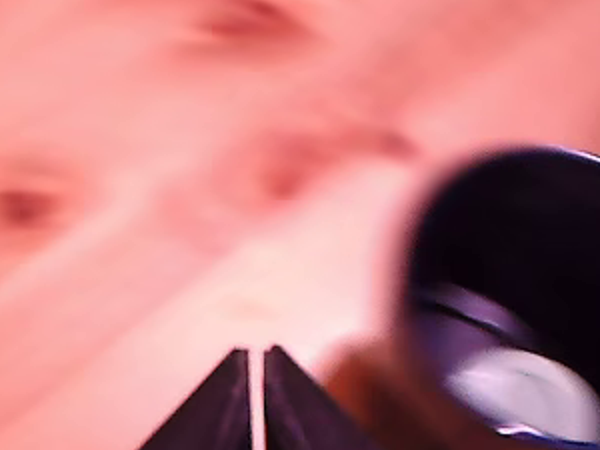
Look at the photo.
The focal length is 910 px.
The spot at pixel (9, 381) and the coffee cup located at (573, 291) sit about 182 mm from each other.
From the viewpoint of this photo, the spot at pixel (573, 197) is 257 mm away.
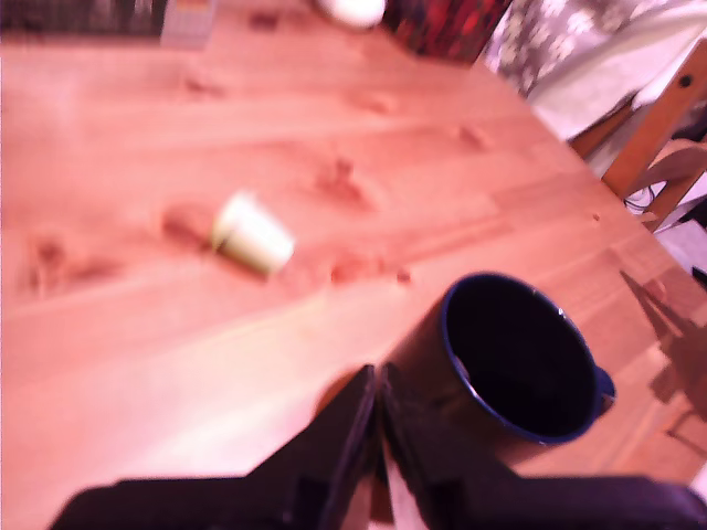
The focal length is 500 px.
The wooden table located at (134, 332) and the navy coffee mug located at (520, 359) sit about 198 mm from each other.
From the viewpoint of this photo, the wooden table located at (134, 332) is 256 mm away.
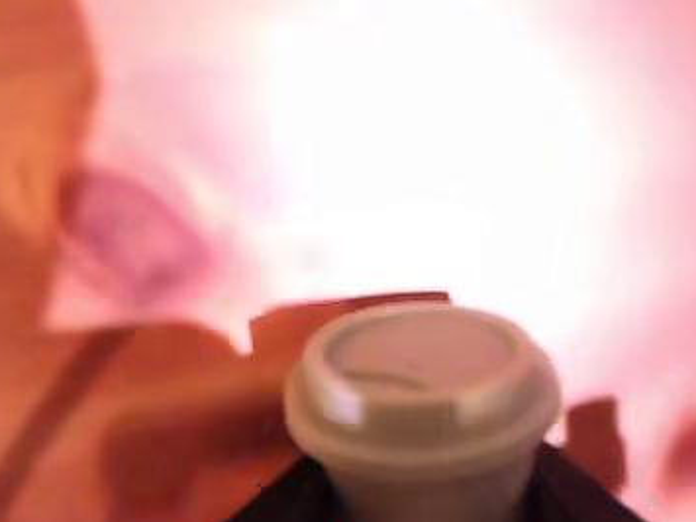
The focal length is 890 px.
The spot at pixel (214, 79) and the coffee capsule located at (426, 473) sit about 63 mm from each other.
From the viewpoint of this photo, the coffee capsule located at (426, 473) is 99 mm away.
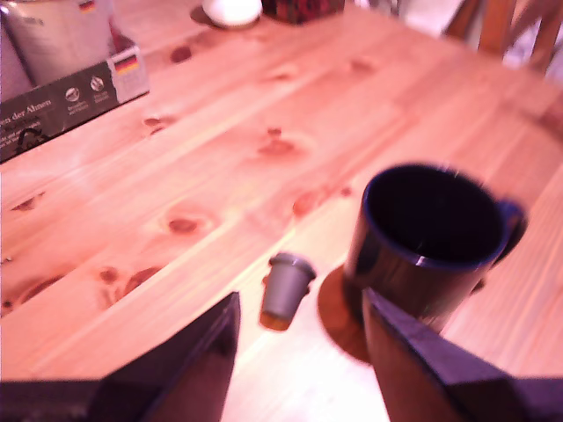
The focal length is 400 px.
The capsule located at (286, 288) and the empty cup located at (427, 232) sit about 109 mm from each other.
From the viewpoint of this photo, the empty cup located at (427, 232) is 288 mm away.
